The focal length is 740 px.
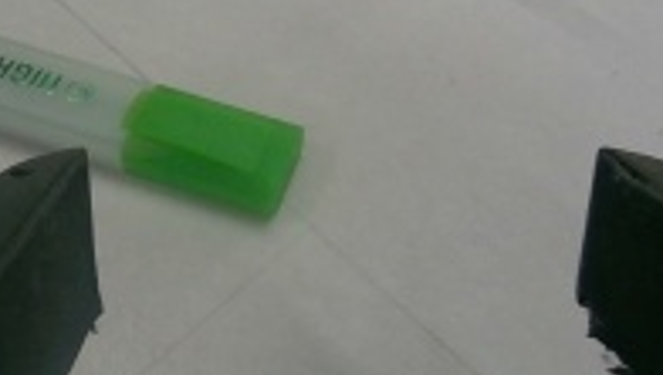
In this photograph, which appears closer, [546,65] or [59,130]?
[59,130]

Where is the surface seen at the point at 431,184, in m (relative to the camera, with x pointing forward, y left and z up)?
(0.189, -0.025, 0.001)

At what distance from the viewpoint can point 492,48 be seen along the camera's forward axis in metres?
0.216

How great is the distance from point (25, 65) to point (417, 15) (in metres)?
0.113

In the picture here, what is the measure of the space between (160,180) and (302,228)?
3.7 cm

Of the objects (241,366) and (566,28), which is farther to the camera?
(566,28)

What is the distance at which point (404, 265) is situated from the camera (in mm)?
177

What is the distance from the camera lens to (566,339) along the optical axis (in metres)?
0.171

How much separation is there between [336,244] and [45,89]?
83mm

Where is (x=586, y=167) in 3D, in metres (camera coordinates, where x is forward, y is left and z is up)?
(0.195, -0.065, 0.006)

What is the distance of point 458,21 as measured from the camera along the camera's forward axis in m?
0.220

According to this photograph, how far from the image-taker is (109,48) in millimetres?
207

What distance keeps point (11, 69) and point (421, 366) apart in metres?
0.124

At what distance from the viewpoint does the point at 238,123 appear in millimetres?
177

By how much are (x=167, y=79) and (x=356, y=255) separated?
74mm

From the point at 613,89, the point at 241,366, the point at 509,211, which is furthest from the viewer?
the point at 613,89

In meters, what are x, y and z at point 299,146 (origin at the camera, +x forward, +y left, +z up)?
(0.182, 0.008, 0.010)

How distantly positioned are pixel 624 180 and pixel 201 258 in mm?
107

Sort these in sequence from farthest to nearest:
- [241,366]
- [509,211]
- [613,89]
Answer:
1. [613,89]
2. [509,211]
3. [241,366]

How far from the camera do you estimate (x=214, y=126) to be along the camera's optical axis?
17.6cm

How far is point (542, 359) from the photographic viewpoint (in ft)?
0.550

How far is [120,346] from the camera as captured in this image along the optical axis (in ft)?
0.530
